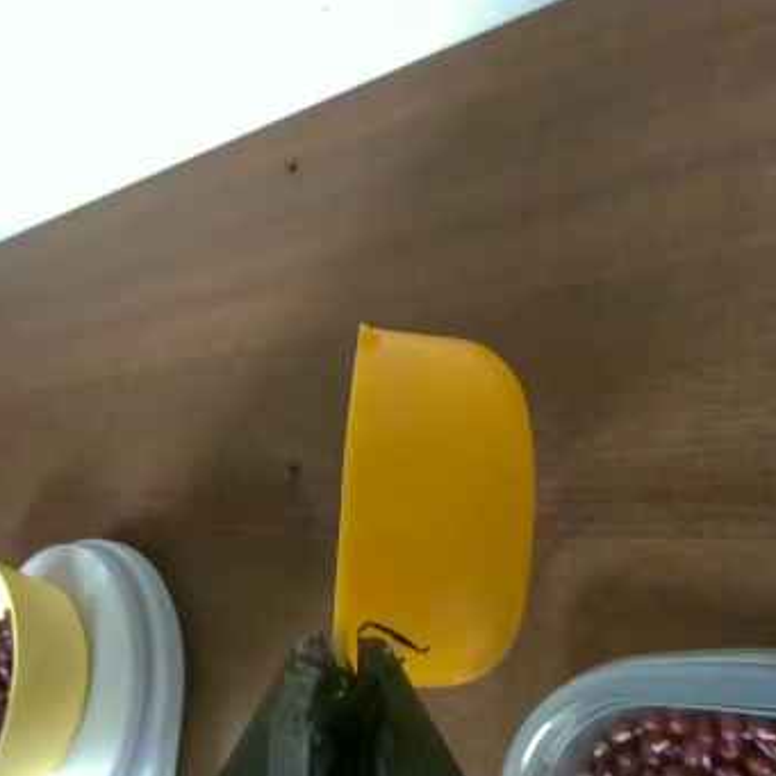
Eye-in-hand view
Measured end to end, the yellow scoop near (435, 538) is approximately six centimetres.
